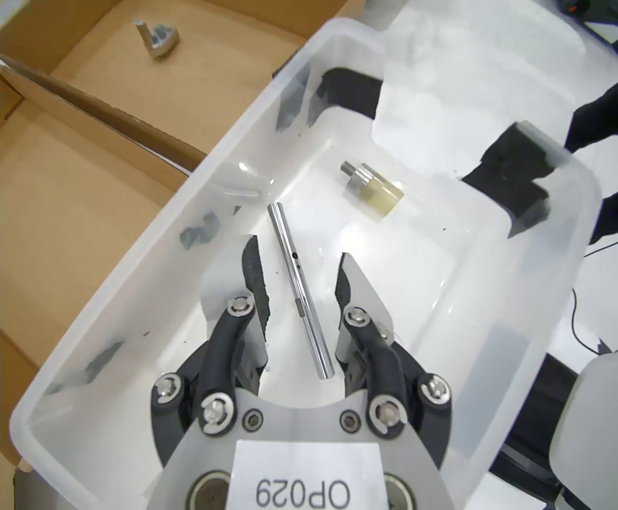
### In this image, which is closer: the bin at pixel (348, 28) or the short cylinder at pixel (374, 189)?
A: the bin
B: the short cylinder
A

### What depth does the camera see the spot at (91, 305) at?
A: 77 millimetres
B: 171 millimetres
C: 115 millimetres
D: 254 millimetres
C

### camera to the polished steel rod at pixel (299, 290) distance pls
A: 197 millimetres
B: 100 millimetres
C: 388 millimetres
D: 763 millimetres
A

